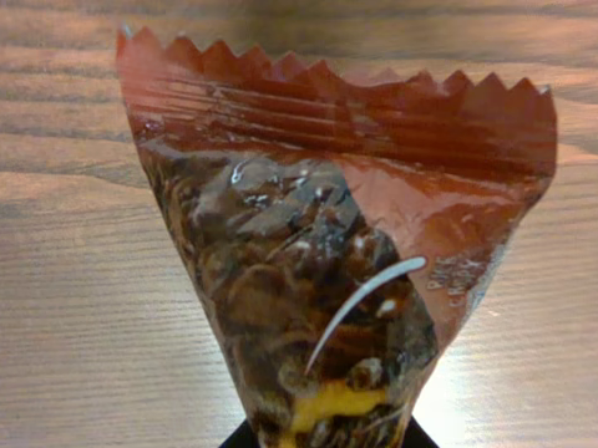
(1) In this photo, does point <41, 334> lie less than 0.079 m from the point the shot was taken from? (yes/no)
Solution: No
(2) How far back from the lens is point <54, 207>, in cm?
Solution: Around 17.4 cm.
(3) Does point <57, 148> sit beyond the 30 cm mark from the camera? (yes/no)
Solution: No
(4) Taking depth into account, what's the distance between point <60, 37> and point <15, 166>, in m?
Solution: Straight line: 0.054 m.
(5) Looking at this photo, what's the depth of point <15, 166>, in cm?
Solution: The depth is 17.0 cm.
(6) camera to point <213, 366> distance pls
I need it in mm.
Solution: The camera is 194 mm from point <213, 366>.
